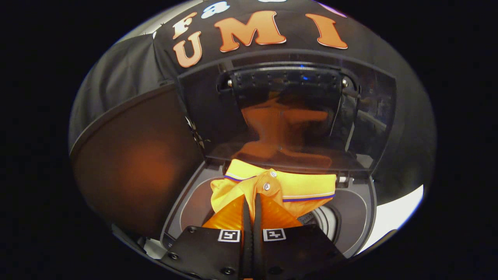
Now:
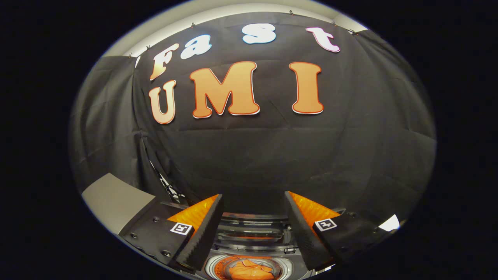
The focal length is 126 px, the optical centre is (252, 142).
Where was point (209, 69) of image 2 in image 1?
[232, 18]
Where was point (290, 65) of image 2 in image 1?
[306, 15]
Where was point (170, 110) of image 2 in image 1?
[196, 53]
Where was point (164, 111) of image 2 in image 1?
[190, 55]
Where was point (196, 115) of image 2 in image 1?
[223, 49]
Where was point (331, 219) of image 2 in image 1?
on the gripper
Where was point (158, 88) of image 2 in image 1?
[182, 41]
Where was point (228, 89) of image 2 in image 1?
[253, 27]
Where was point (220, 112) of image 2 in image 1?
[247, 44]
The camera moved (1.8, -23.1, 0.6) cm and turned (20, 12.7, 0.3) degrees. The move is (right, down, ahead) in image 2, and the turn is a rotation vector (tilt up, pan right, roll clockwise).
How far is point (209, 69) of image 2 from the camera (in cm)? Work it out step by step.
Match in image 1: (232, 18)
Lens distortion: too large to triangulate
Depth by eye ≈ 54.5 cm
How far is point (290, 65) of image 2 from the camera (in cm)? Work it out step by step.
Match in image 1: (306, 15)
Lens distortion: too large to triangulate
Depth by eye ≈ 49.4 cm
